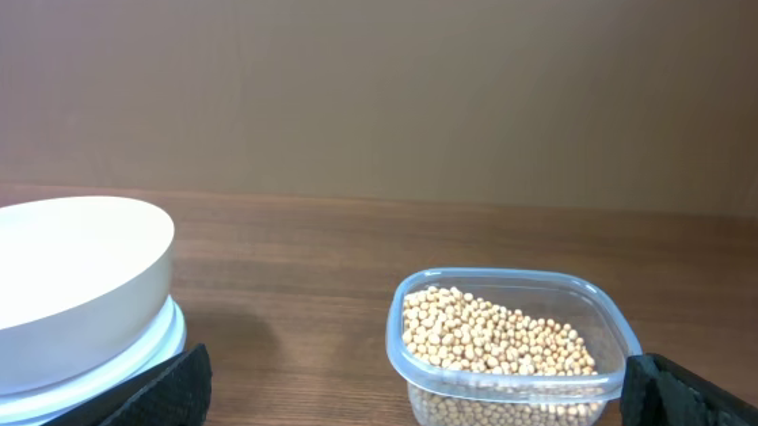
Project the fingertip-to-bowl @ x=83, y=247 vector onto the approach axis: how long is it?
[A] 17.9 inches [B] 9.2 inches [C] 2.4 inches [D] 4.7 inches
B
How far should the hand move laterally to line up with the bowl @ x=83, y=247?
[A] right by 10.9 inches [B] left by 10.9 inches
B
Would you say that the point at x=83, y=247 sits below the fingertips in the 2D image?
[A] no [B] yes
A
